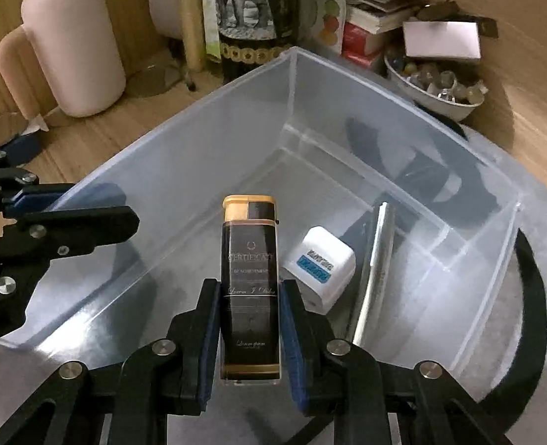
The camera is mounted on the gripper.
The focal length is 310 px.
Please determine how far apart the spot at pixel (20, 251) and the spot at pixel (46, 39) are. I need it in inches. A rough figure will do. 9 inches.
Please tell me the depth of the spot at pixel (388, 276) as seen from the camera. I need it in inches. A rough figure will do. 7 inches.
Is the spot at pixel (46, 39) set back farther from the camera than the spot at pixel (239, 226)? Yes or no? Yes.
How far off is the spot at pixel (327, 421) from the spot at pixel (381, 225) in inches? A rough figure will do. 5 inches.
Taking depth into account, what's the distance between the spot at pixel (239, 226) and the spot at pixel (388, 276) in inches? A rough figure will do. 4 inches.
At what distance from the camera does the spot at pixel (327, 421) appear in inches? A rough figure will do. 5 inches.
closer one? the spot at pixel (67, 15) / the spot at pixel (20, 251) The spot at pixel (20, 251).
